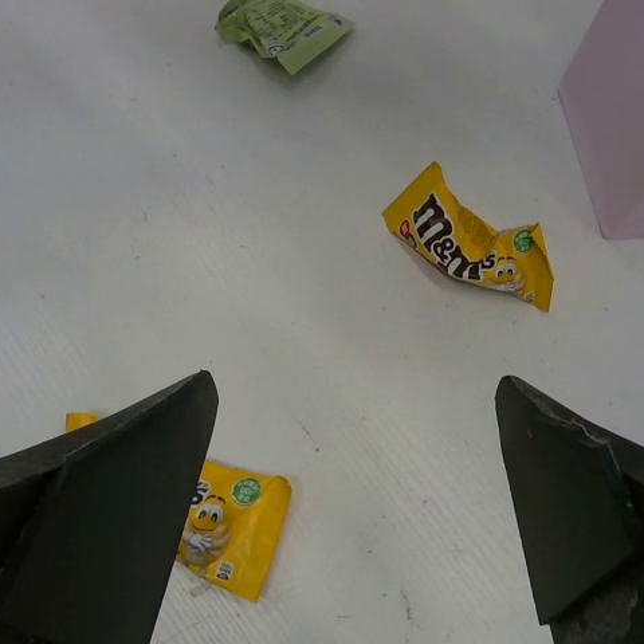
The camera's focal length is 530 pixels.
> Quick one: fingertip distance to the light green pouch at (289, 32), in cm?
40.2
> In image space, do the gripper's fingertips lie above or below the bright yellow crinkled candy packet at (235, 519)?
above
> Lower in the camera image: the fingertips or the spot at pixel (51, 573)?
the spot at pixel (51, 573)
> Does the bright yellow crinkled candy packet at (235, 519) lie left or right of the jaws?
left
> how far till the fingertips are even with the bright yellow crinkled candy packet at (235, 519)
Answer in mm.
20
